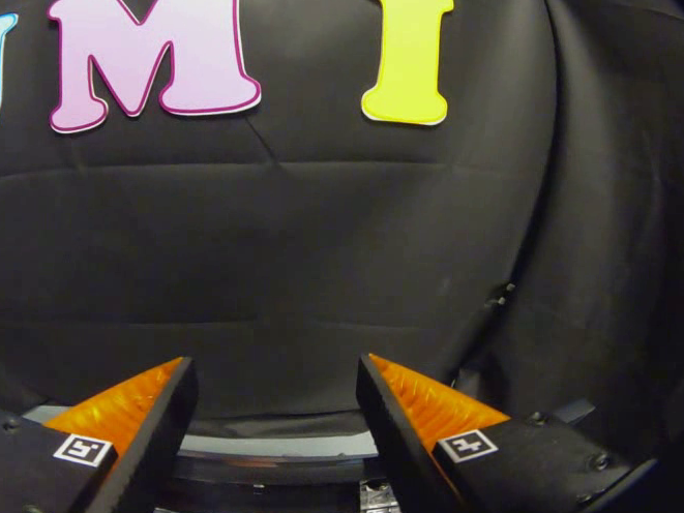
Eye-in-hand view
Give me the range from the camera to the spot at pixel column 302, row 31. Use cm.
36 centimeters
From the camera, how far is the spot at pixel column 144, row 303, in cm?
53 centimeters
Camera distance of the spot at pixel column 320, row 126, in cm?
45 centimeters
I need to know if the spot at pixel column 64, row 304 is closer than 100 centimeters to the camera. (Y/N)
Y
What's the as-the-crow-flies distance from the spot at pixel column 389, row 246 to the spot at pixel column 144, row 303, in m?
0.46 meters
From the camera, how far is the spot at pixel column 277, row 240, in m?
0.53 meters
